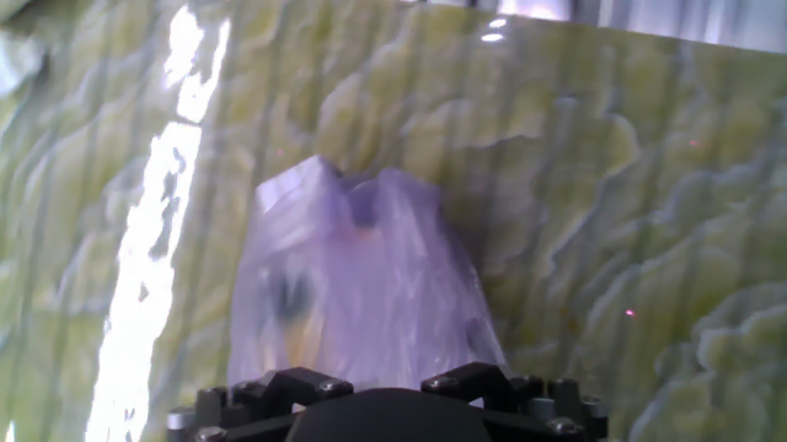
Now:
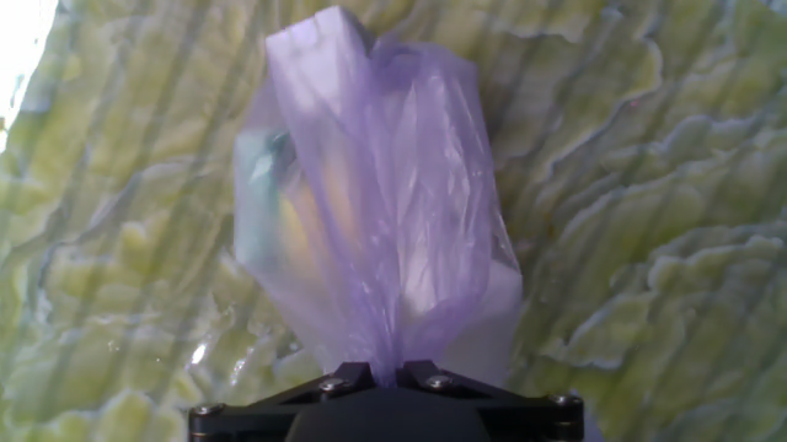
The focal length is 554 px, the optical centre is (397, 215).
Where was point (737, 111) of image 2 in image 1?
[737, 157]
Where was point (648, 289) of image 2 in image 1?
[702, 369]
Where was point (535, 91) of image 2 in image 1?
[512, 191]
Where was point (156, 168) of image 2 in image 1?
[197, 337]
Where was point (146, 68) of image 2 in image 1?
[177, 255]
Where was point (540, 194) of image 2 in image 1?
[549, 289]
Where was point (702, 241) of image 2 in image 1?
[750, 303]
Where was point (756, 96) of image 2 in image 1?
[757, 137]
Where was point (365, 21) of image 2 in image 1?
[343, 165]
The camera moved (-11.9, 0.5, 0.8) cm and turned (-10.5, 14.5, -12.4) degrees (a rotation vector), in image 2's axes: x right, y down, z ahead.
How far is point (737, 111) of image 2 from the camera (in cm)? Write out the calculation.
In image 1: (737, 157)
Lens distortion: small
Corrected for the turn = (737, 157) rotated by (10.5, -14.5, 12.4) degrees = (587, 119)
Disparity in x = 587 − 737 = -150 px
Pixels from centre = 587 − 397 = 190 px
Depth = (focal length × move right − pixels from centre × move ahead) / disparity = (554 × (-11.9) − 190 × 0.8) / (-150) = (-6592.6 − 152) / (-150) = -6744.6 / (-150) = 45.0 cm
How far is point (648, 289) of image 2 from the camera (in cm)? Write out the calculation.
In image 1: (702, 369)
Lens distortion: small
Corrected for the turn = (702, 369) rotated by (10.5, -14.5, 12.4) degrees = (508, 295)
Disparity in x = 508 − 648 = -140 px
Pixels from centre = 508 − 397 = 111 px
Depth = (focal length × move right − pixels from centre × move ahead) / disparity = (554 × (-11.9) − 111 × 0.8) / (-140) = (-6592.6 − 88.8) / (-140) = -6681.4 / (-140) = 47.7 cm
